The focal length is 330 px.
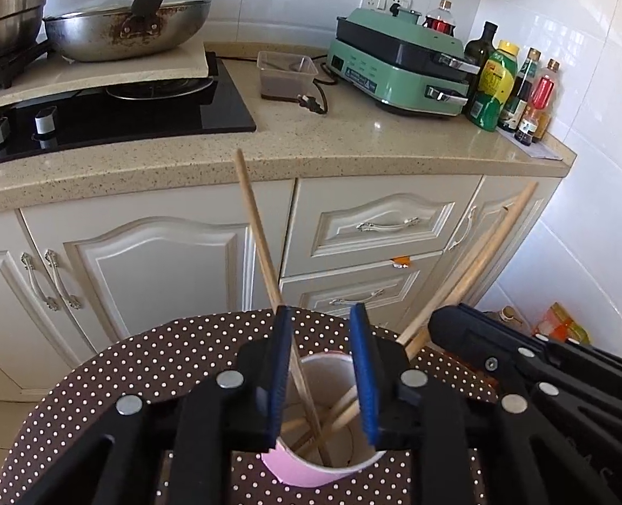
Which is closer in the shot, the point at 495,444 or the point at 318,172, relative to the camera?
the point at 495,444

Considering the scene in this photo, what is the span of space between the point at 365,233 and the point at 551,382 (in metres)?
0.521

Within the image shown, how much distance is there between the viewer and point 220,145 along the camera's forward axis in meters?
0.408

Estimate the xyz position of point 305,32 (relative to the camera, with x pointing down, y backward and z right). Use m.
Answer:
(-0.615, -0.787, -0.020)

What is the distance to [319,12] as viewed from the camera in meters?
0.752

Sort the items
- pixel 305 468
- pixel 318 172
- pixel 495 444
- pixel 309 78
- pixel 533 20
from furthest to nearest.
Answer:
pixel 533 20 → pixel 309 78 → pixel 318 172 → pixel 305 468 → pixel 495 444

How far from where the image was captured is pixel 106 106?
441mm

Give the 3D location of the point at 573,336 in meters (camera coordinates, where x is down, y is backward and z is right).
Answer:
(0.266, -0.735, 0.773)

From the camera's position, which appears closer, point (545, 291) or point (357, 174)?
point (357, 174)

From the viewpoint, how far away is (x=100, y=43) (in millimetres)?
337

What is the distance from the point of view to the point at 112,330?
55.4 cm

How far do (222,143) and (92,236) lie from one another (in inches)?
8.99

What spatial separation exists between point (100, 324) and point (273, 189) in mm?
417

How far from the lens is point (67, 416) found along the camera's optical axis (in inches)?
8.47

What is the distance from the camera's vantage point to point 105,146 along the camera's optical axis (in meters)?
0.368

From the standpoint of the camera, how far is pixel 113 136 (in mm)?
377

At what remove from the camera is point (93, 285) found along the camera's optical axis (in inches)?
17.99

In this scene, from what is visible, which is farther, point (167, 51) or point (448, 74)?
point (448, 74)

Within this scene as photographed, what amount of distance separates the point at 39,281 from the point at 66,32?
391 mm

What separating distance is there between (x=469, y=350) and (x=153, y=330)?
0.290 m

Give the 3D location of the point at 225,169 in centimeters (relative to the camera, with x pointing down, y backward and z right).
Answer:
(-10.1, -39.1, -10.6)

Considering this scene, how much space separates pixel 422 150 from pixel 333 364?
1.390ft

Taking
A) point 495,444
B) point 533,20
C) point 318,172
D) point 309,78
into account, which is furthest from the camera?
point 533,20
